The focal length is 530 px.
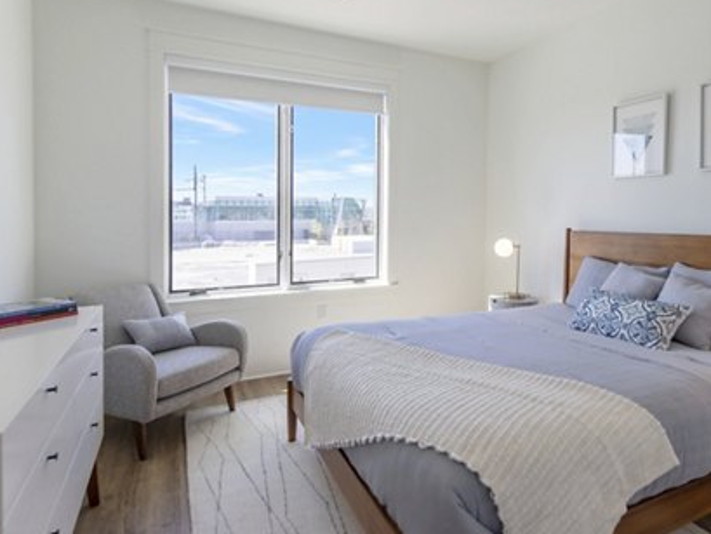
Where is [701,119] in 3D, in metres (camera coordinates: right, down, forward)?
(2.07, -0.88, 3.00)

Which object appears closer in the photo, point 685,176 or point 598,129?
point 685,176

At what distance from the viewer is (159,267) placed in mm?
4080

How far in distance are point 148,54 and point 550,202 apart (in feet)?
10.5

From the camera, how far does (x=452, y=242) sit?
508 cm

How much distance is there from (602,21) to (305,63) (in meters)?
2.26

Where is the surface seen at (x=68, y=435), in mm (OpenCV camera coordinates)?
(-946, 569, 1874)

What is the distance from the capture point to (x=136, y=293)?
3.72m

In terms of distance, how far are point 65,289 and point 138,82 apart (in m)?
1.51

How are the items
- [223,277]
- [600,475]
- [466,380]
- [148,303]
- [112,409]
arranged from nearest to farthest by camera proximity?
[600,475]
[466,380]
[112,409]
[148,303]
[223,277]

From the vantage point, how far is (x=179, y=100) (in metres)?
4.26

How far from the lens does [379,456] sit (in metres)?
1.71

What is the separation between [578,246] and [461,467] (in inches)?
115

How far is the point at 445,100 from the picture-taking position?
4.98m

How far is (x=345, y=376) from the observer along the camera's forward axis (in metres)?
2.18

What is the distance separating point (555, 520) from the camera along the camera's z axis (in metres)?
1.40

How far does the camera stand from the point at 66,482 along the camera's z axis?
185 cm

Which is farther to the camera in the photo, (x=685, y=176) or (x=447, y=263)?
(x=447, y=263)

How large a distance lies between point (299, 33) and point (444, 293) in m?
2.54

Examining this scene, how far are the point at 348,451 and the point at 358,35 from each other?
3.59 m

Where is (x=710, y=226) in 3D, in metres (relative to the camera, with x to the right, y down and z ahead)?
(2.11, -0.24, 2.94)

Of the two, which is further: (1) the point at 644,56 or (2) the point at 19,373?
(1) the point at 644,56

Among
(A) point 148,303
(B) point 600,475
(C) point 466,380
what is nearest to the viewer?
(B) point 600,475
